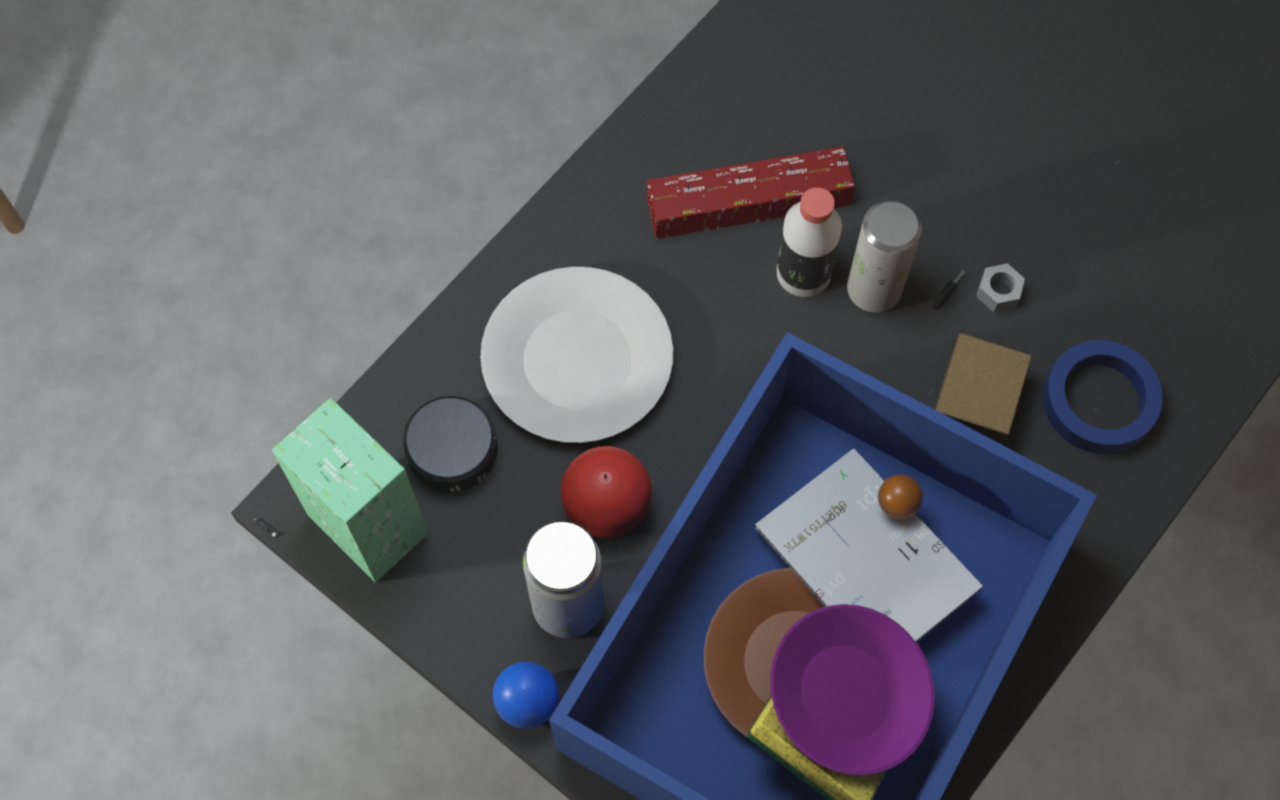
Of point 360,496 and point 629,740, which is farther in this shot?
point 629,740

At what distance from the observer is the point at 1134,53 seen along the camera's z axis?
1.771 metres

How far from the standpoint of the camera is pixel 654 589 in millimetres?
1484

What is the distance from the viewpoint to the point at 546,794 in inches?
91.69

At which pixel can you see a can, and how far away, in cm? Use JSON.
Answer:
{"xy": [883, 255], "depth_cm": 154.6}

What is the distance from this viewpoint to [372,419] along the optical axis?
1616 millimetres

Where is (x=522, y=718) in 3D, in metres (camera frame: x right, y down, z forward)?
(-0.100, 0.271, 1.463)

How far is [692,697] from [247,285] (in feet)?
4.459

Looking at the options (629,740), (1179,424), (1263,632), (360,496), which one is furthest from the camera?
(1263,632)

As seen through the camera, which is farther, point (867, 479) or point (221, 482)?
point (221, 482)

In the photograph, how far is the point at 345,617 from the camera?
2424mm

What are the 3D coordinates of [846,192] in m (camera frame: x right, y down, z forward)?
(0.201, -0.202, 1.675)

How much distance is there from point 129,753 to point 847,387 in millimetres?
1308

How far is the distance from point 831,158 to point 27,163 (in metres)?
1.550

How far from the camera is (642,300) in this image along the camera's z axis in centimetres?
164.4

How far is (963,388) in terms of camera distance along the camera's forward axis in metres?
1.580

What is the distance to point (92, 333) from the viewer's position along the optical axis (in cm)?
259.3

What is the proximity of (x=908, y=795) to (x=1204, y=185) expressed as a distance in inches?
27.03
